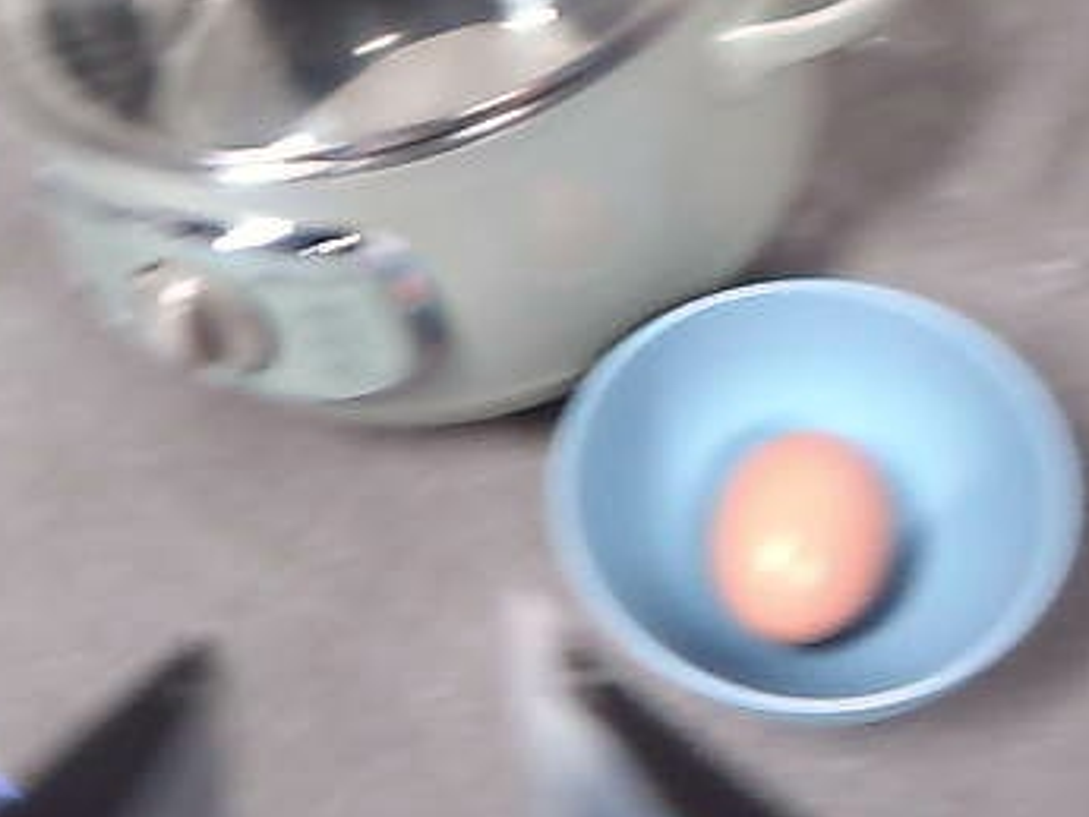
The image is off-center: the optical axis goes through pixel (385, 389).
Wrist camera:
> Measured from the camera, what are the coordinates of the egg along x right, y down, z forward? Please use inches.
[4.3, 1.2, 14.4]
